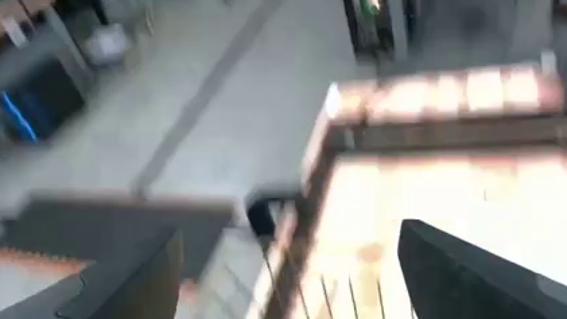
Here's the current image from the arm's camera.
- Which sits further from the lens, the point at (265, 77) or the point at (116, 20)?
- The point at (116, 20).
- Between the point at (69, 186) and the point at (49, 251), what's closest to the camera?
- The point at (49, 251).
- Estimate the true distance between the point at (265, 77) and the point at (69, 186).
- About 4.8 feet.
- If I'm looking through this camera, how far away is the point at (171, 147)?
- About 8.7 feet.
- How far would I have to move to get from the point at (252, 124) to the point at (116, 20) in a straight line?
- About 10.6 feet.
